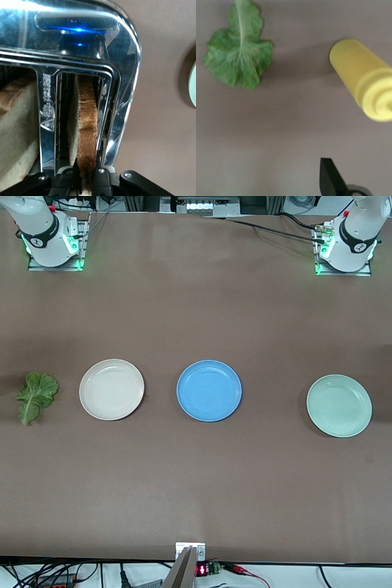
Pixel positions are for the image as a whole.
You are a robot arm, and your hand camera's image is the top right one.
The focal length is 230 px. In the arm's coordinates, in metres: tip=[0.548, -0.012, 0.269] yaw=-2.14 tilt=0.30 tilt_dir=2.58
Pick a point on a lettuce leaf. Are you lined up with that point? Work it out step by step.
Lettuce leaf: pixel (238, 50)
Spot straight below the gripper: (262, 53)
Gap right in the picture: about -0.041 m
Gap up in the picture: about 0.008 m
Picture right, in the arm's axes = (cos(yaw), sin(yaw)) = (cos(-2.14), sin(-2.14)) = (-0.539, -0.842)
Picture up, in the arm's axes = (-sin(yaw), cos(yaw)) = (0.842, -0.539)
Move = gap right * picture right + gap up * picture up = -0.041 * (-0.539, -0.842) + 0.008 * (0.842, -0.539) = (0.029, 0.030) m
Target = tip + move = (0.548, -0.012) + (0.029, 0.030) = (0.577, 0.018) m
Distance to move = sqrt(0.029^2 + 0.030^2) = 0.042 m
Lined up (within 0.02 m)? 0.042 >= 0.02, so no
